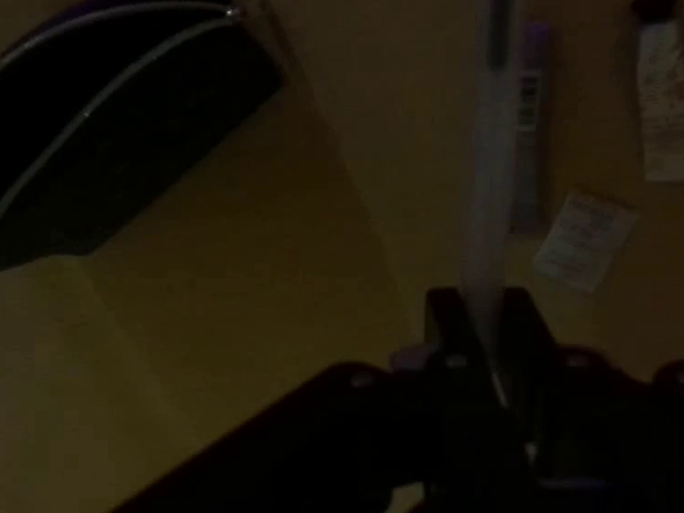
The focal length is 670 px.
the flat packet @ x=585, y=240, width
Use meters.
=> Probably around 0.033 meters.
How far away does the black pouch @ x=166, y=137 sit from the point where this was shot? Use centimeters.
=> Its depth is about 28.4 centimeters.
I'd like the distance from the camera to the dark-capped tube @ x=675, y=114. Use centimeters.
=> Close to 28.3 centimeters.
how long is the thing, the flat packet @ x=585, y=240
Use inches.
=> It comes to about 1.9 inches.
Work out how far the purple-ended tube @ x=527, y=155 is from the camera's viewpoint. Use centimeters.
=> The camera is 29.7 centimeters from the purple-ended tube @ x=527, y=155.
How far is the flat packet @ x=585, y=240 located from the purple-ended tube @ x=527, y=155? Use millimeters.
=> I get 53 millimeters.
